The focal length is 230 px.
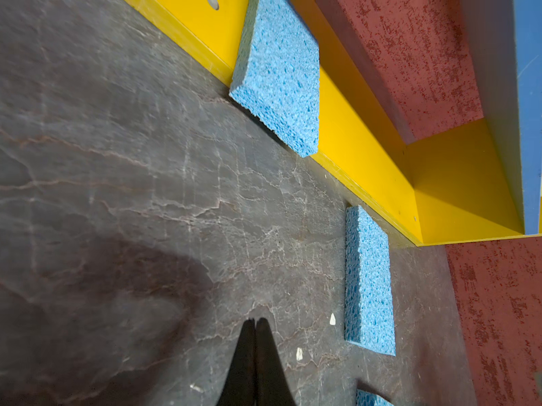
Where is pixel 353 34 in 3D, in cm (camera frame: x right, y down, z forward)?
(15.0, -29.2, 43.4)

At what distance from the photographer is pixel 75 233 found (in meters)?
0.08

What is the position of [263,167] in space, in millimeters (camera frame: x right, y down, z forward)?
(-6, -24, 166)

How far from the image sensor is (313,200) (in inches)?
8.16

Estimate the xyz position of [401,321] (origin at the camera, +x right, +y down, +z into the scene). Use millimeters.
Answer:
(163, 140, 303)

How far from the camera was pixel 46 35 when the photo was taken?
8.4cm

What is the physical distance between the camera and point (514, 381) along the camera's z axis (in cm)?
54.8

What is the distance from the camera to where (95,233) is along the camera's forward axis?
0.272 feet

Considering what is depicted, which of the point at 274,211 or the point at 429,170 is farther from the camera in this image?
the point at 429,170

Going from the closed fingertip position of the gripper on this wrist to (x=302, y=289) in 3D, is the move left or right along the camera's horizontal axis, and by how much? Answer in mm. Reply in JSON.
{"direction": "right", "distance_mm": 30}

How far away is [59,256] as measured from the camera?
0.243 feet

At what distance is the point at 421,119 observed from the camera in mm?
659

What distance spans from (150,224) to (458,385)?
605 millimetres

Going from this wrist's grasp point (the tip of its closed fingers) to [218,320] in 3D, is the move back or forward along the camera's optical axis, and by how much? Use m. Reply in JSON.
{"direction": "forward", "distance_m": 0.020}

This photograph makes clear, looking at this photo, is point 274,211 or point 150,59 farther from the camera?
point 274,211

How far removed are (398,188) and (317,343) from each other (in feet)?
0.96

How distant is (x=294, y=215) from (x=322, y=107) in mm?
117

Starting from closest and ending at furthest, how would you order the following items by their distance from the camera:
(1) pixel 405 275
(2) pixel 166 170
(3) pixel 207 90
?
(2) pixel 166 170 → (3) pixel 207 90 → (1) pixel 405 275

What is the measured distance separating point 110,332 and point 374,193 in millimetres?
287

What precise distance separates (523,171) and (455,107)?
50.6 centimetres

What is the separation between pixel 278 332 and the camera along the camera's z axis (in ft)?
0.47

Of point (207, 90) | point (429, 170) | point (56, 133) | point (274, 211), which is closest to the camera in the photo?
point (56, 133)

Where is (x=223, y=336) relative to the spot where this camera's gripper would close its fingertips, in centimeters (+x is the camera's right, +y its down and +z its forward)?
(-1.7, 1.3, 2.0)

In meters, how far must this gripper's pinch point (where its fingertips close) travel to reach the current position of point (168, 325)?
0.04

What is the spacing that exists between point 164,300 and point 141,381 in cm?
2.8

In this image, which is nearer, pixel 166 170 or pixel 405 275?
pixel 166 170

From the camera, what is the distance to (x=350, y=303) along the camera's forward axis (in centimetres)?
20.7
